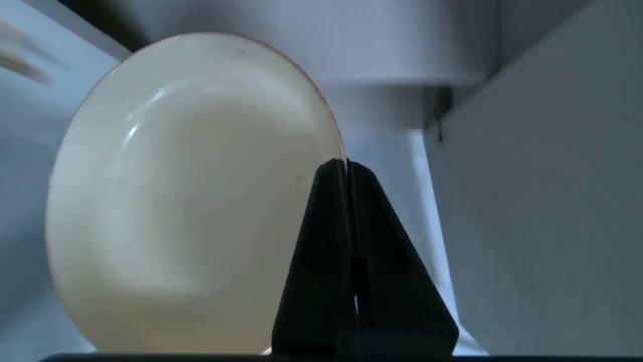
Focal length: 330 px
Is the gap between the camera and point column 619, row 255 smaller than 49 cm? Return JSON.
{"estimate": true}
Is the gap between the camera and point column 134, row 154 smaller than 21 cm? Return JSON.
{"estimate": true}
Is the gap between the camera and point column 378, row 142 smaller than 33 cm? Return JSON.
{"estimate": false}
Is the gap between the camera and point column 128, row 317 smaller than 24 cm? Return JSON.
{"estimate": true}
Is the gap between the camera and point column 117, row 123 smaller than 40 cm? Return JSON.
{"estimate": true}
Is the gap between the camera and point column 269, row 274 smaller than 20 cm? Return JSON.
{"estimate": true}
